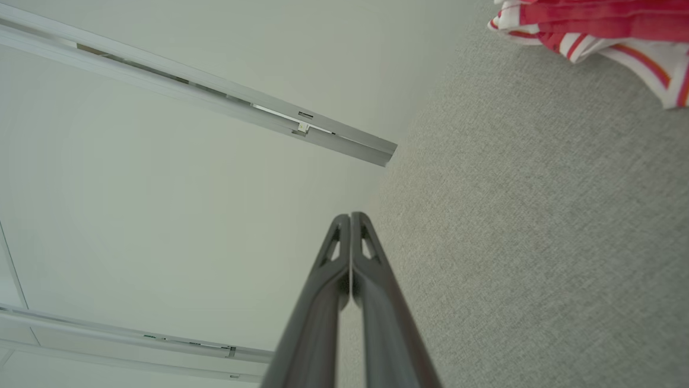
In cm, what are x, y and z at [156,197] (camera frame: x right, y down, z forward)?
(-52.9, 1.0, 81.0)

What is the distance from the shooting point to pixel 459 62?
0.319 m

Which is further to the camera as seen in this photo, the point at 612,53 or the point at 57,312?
the point at 57,312

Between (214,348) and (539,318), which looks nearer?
(539,318)

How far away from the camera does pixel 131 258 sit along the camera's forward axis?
923 mm

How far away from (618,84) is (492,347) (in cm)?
16.1

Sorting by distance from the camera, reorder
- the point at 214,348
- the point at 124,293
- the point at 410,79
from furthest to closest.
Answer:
the point at 214,348 → the point at 124,293 → the point at 410,79

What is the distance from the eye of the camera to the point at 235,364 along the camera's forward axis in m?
1.207

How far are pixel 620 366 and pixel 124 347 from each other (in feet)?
4.916

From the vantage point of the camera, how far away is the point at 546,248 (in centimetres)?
16.2

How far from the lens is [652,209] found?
123 millimetres

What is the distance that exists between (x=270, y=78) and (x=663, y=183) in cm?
66.4

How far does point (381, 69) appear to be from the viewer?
0.655m

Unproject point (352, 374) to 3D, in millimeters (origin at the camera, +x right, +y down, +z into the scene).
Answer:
(9, 206, 329)

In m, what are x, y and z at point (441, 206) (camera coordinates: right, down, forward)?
(0.086, 0.011, 0.261)

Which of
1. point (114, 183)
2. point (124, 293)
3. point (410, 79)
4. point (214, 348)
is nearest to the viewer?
point (410, 79)

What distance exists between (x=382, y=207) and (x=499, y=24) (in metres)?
0.248

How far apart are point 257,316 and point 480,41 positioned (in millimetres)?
1133

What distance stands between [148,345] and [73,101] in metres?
0.942

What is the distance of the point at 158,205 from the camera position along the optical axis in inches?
32.50

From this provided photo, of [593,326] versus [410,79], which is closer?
[593,326]

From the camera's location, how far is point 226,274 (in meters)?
0.984

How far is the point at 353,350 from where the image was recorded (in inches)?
13.57
